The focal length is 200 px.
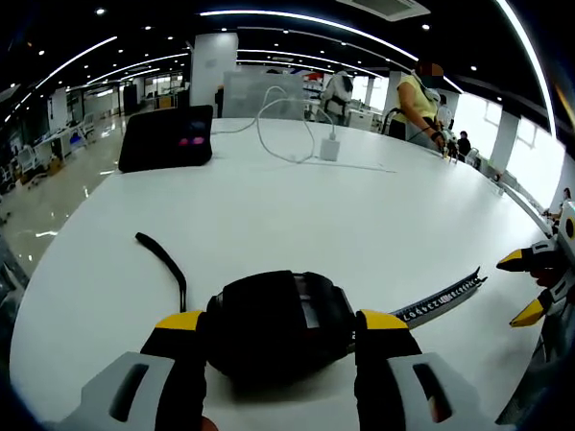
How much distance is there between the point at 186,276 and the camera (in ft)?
0.608

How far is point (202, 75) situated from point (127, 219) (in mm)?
5625

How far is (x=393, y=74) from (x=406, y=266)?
7119mm

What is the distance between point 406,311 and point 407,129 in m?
1.495

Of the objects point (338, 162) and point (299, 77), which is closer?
point (338, 162)

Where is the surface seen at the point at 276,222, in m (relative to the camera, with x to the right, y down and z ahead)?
(-0.014, 0.009, 0.276)

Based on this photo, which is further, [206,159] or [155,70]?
[155,70]

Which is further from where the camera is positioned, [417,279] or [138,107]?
[138,107]

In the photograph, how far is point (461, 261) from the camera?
240 millimetres

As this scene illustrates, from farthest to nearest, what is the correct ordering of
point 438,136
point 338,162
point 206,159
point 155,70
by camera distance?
point 155,70 → point 438,136 → point 338,162 → point 206,159

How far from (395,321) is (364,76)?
754.4cm

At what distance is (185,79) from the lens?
420.2cm

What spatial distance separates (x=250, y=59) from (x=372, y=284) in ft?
23.784

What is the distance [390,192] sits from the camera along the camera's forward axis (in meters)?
0.406

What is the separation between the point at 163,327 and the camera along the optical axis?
7.6cm

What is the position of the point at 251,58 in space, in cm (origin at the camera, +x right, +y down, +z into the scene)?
(-118.7, -513.9, 509.9)

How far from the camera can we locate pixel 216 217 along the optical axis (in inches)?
10.68

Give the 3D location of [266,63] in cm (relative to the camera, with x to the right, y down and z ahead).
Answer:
(-69.8, -501.4, 533.6)

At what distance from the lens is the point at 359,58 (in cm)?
473.2

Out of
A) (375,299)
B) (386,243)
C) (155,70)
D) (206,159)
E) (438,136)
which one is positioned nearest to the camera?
(375,299)

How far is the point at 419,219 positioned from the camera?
1.074ft

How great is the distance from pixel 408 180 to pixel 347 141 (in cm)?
33.8

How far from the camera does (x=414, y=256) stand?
0.797 feet
